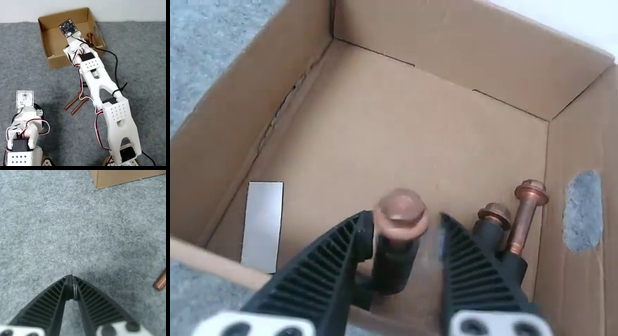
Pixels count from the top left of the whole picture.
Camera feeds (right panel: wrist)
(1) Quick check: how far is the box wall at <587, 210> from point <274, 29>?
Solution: roughly 19.3 centimeters
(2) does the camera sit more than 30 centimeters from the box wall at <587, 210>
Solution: No.
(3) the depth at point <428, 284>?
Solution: The depth is 17.9 centimeters.
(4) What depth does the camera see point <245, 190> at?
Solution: Maybe 17.8 centimeters.
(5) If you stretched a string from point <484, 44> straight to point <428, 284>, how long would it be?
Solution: About 15.9 centimeters apart.
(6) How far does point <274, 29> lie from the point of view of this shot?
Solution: It's about 15.9 centimeters away.
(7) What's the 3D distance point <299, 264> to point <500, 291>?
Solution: My estimate is 5.8 centimeters.
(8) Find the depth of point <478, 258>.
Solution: Estimated at 10.1 centimeters.
